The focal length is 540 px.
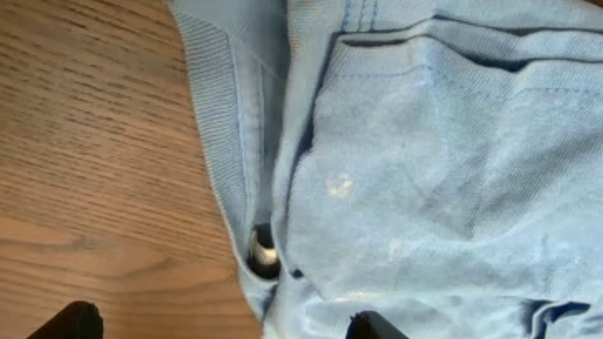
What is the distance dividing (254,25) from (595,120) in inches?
4.43

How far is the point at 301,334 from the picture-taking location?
9.44 inches

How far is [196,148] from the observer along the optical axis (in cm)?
19.9

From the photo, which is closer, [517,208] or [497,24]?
[497,24]

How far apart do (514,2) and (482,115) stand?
0.04 m

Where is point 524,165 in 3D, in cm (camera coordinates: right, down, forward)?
(7.3, -0.2, 19.2)

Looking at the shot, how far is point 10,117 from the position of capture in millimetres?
179

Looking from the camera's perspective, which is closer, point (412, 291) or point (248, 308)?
point (412, 291)

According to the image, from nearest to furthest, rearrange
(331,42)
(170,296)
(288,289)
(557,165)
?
(331,42) → (557,165) → (288,289) → (170,296)

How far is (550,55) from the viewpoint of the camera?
0.592 ft

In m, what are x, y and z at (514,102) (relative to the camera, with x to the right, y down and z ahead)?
(0.066, -0.022, 0.179)

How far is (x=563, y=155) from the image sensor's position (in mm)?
188

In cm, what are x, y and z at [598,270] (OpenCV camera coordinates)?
(10.7, 3.6, 21.4)

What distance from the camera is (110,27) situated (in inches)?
6.47

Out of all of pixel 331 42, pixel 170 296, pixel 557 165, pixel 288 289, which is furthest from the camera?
pixel 170 296

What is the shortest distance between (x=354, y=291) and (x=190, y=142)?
8.7 centimetres

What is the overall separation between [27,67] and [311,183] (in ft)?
0.34

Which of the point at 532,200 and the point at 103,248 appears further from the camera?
the point at 103,248

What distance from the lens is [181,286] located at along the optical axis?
24.6 centimetres

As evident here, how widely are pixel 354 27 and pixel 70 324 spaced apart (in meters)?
0.11

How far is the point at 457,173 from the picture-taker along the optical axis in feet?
0.64

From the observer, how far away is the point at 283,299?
22.4 centimetres

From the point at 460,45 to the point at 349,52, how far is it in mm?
37
